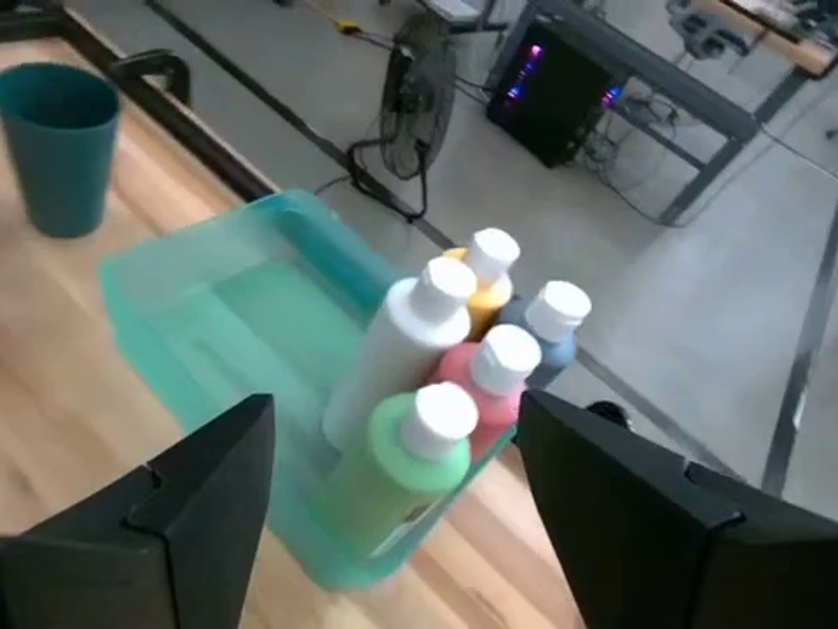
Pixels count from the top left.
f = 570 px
Query: To slide the dark cup at (56, 103) toward the white bottle at (421, 322), which way do I push it, right or left, from the camera's view?
Result: right
Query: Someone directly in front of the camera, looking back at it, wants to face the green tray at (243, 297). Should they turn right or left?
Result: right
Query: When handing tools across in bottom-to-top image order, which of the dark cup at (56, 103) or the white bottle at (421, 322) passes over first?
Result: the white bottle
Query: Would tapping the dark cup at (56, 103) from the left move it closer to the middle of the image?
Result: yes
Query: To make more packing room between the gripper and the blue bottle at (549, 315), which direction should the blue bottle at (549, 315) be pushed, as seen from the camera, left or right?
Result: right
